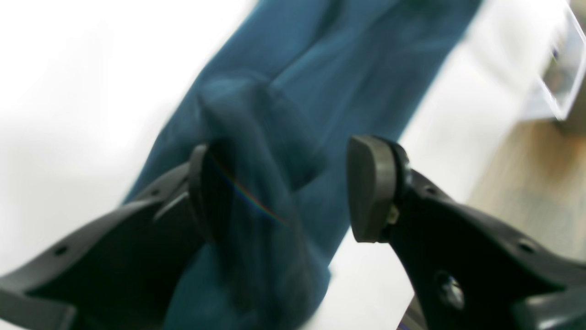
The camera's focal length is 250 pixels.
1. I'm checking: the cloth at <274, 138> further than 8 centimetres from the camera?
Yes.
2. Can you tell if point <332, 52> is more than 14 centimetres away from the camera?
Yes.
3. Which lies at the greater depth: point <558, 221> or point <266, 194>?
Point <558, 221>.
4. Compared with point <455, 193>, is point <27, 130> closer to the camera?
Yes.
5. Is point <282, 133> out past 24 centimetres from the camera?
No.
